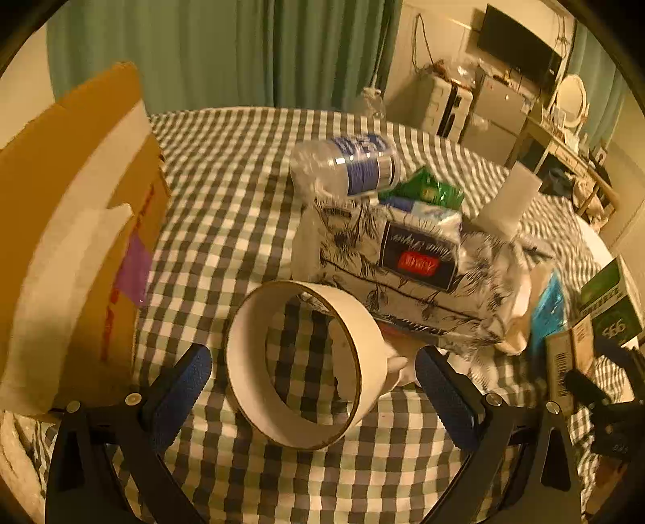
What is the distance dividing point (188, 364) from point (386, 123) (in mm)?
354

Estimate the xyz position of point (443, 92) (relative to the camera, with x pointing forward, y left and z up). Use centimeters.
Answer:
(97.9, -74.0, 103.7)

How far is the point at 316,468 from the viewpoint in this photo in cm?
9.9

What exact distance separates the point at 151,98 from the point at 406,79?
1591mm

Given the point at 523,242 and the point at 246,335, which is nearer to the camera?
the point at 246,335

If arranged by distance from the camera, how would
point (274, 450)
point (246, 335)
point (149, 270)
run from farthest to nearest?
point (149, 270) > point (246, 335) > point (274, 450)

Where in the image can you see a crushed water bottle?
[346, 165]

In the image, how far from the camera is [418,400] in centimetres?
12.0

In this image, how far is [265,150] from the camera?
24.3cm

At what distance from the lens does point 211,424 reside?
0.108 m

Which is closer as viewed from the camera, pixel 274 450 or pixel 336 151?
pixel 274 450

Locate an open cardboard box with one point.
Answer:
(76, 225)

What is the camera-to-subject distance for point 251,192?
20.7 centimetres

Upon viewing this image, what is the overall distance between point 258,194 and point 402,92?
1815 mm

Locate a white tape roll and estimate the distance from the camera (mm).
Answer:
(306, 363), 135 mm

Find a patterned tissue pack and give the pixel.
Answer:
(387, 278)

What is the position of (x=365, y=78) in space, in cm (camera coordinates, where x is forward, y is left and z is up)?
(135.9, -37.9, 142.8)

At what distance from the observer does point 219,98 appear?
1101 mm

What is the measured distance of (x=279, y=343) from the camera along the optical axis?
14.1cm

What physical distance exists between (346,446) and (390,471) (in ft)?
0.099

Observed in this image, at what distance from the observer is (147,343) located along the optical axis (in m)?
0.128
